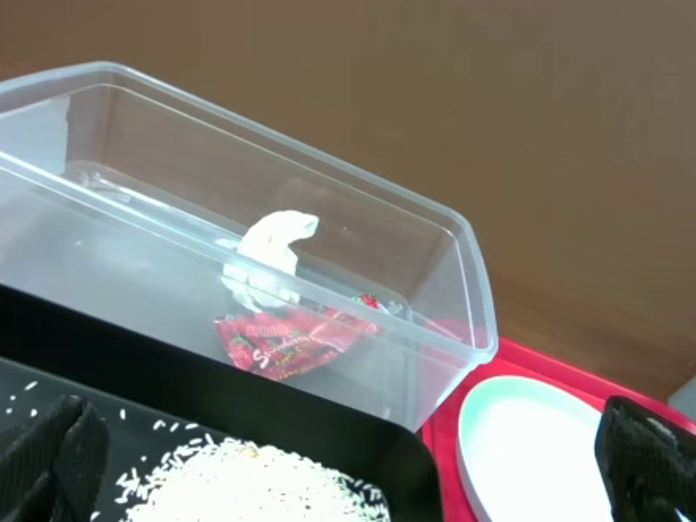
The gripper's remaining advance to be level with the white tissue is 27.4 cm.
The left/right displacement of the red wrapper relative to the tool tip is 3.9 cm to the left.
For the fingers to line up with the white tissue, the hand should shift 5.2 cm to the left.
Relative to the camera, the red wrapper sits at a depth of 27.6 cm.
